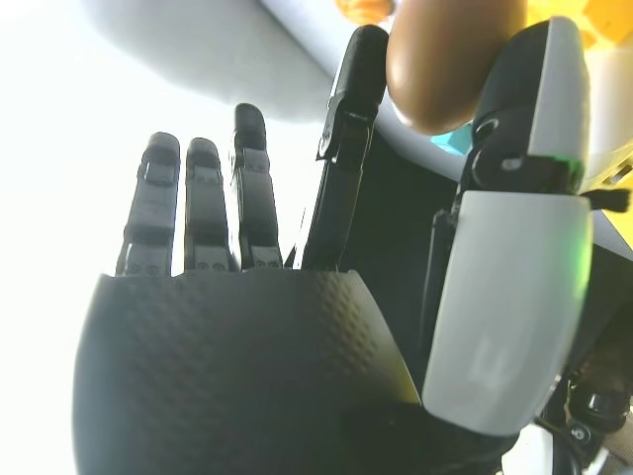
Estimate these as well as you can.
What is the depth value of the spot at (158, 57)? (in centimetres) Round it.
Around 25 centimetres.

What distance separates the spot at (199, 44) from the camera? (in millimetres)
Around 263 millimetres.

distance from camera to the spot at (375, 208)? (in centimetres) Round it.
Around 64 centimetres.

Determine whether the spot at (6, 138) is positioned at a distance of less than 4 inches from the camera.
No.

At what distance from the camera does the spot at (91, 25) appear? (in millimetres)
Around 204 millimetres.

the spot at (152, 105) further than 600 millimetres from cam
No.

